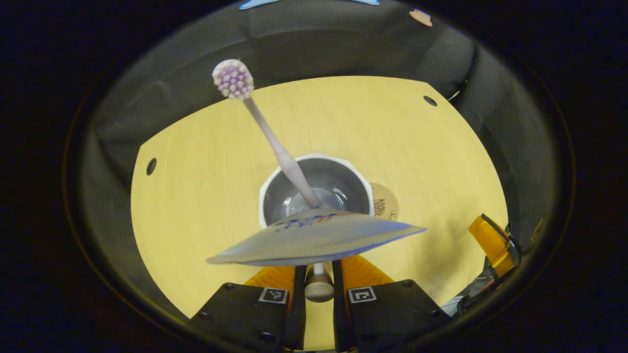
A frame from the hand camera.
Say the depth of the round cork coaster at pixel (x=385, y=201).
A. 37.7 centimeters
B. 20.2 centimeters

B. 20.2 centimeters

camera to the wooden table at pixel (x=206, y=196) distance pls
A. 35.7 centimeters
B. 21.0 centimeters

B. 21.0 centimeters

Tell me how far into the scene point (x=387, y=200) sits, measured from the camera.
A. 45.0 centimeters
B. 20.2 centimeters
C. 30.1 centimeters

B. 20.2 centimeters

